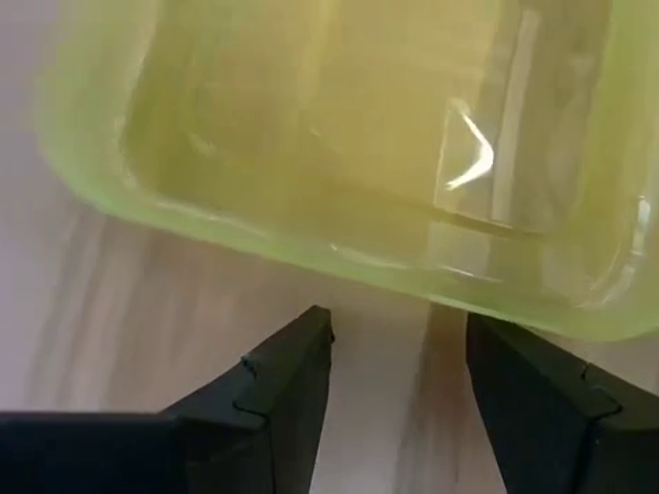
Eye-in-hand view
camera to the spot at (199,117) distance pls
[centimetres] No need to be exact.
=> 11
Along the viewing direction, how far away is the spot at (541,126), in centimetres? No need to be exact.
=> 12
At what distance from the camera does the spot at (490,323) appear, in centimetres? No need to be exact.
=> 9
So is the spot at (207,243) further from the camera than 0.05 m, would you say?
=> yes
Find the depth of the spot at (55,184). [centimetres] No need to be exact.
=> 11
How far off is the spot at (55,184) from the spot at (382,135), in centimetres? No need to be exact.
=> 8
